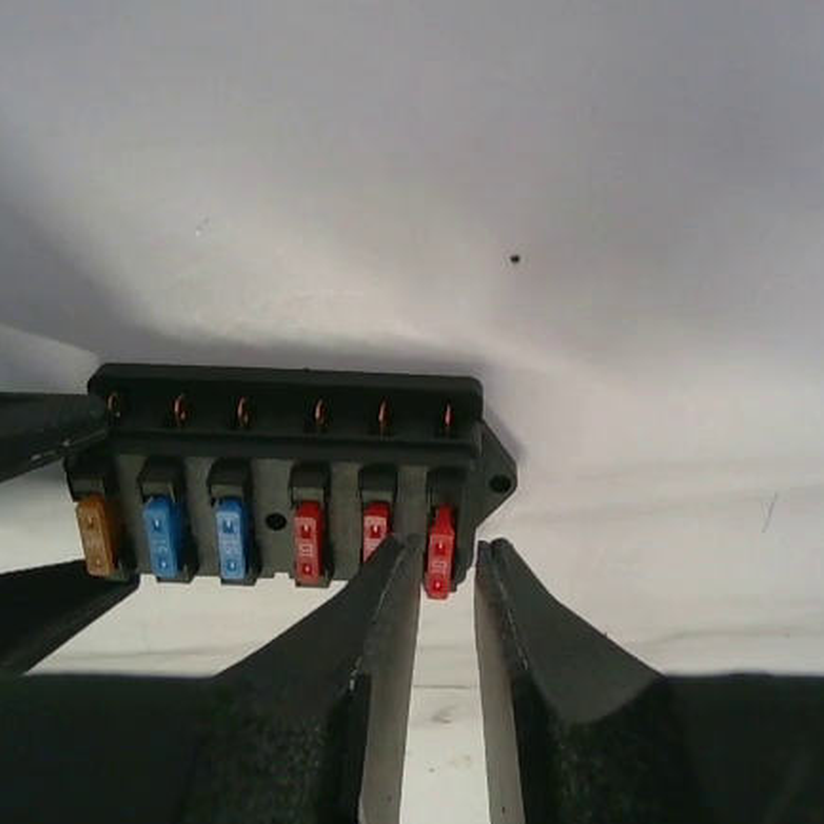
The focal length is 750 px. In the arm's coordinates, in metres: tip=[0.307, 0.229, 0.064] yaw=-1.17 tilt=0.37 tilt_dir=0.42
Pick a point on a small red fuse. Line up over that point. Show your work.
Small red fuse: at (309, 514)
Going straight down, the gripper lands at: (437, 479)
Offset right in the picture ≈ -0.030 m
Offset up in the picture ≈ -0.008 m
Picture right, in the arm's axes = (cos(yaw), sin(yaw)) = (cos(-1.17), sin(-1.17)) = (0.390, -0.921)
Picture up, in the arm's axes = (-sin(yaw), cos(yaw)) = (0.921, 0.390)
Move = offset right * picture right + offset up * picture up = -0.030 * (0.390, -0.921) + (-0.008) * (0.921, 0.390) = (-0.019, 0.025) m
Goal = tip + move = (0.307, 0.229) + (-0.019, 0.025) = (0.288, 0.254) m
Distance to move = sqrt((-0.019)^2 + 0.025^2) = 0.031 m
Lined up to begin with (within 0.02 m)? 0.031 >= 0.02, so no
